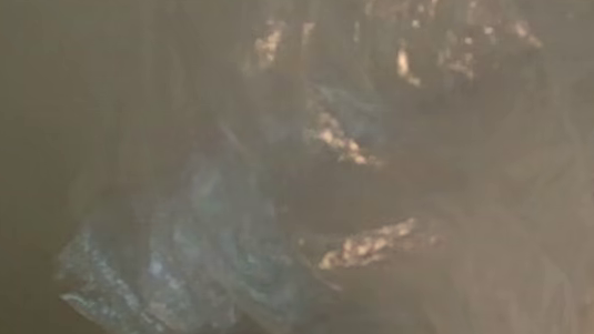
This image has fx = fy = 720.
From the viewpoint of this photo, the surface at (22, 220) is 665 millimetres away.
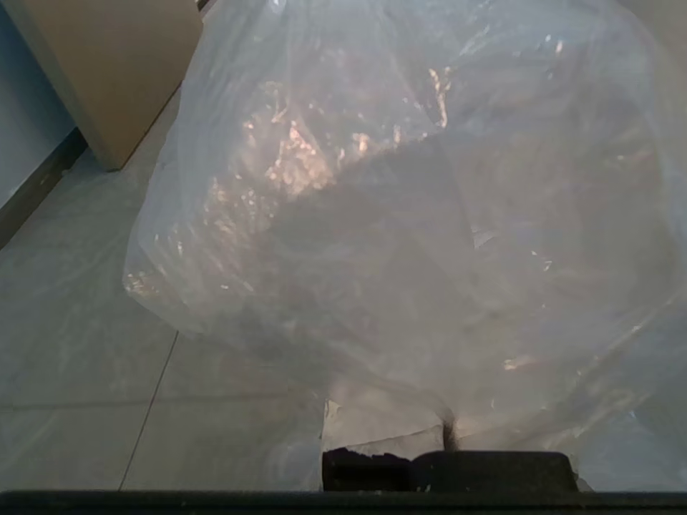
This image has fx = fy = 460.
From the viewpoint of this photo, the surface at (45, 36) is 1231 millimetres away.
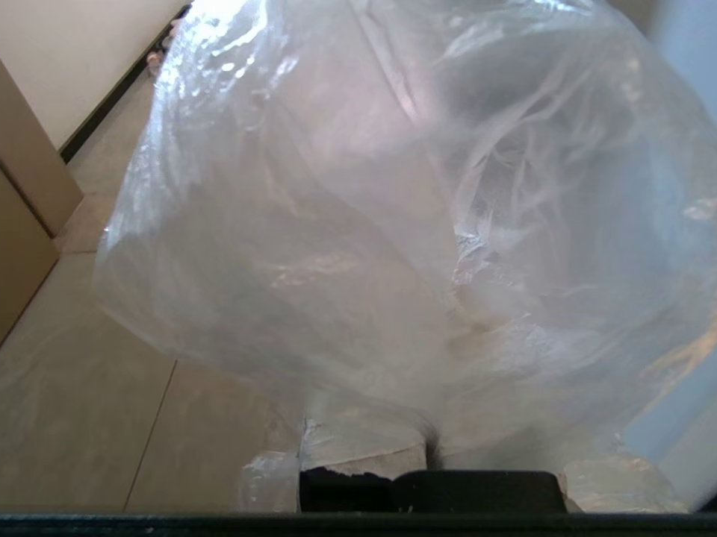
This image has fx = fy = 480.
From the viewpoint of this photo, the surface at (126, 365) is 923 millimetres away.
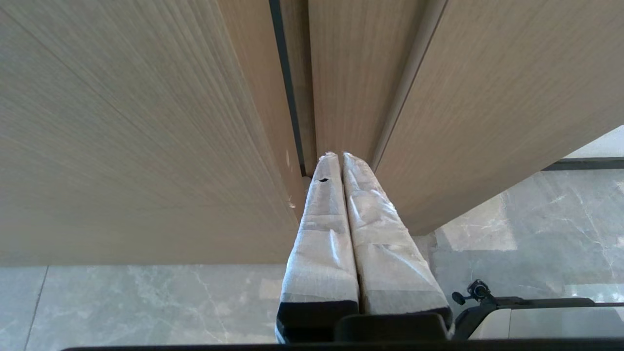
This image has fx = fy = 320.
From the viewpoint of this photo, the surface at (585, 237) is 684 millimetres away.
